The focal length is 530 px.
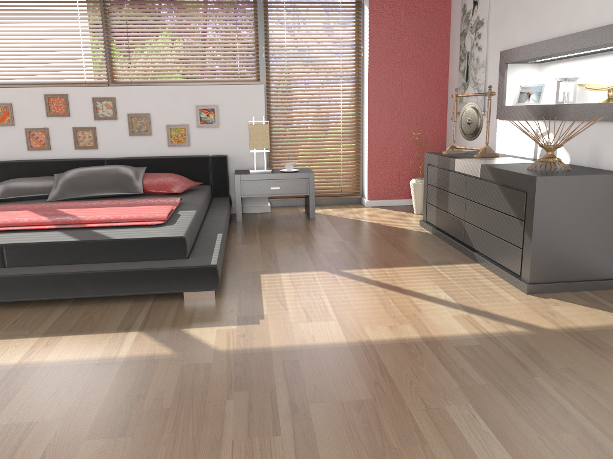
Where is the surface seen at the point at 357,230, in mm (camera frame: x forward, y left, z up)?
(4266, -406, -12)

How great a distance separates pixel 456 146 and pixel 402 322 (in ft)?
6.95

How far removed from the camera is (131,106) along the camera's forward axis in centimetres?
481

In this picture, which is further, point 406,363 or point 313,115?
point 313,115

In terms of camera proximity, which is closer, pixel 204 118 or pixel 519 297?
pixel 519 297

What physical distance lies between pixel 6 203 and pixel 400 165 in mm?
3479

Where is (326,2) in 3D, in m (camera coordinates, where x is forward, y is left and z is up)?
(5.07, -0.19, 2.17)

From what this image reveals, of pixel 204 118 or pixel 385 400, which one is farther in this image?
pixel 204 118

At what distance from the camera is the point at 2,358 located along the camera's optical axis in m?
2.11

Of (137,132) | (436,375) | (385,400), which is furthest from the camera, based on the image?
(137,132)

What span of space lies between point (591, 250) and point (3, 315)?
2973 mm

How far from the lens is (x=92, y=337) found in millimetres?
2305

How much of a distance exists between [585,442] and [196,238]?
2.49 meters

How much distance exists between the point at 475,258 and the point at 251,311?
155cm

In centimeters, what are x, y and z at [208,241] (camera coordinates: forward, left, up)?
(321, 60, -7)

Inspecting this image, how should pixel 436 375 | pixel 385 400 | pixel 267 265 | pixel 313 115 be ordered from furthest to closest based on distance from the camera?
1. pixel 313 115
2. pixel 267 265
3. pixel 436 375
4. pixel 385 400

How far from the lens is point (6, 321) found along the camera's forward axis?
8.20 feet

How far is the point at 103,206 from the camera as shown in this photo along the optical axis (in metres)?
3.62

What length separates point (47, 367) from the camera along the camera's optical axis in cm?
204

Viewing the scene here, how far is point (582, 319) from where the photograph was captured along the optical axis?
7.87ft

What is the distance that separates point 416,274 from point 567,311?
86 cm

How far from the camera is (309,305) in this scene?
2.63m

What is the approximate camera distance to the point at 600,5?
295 centimetres
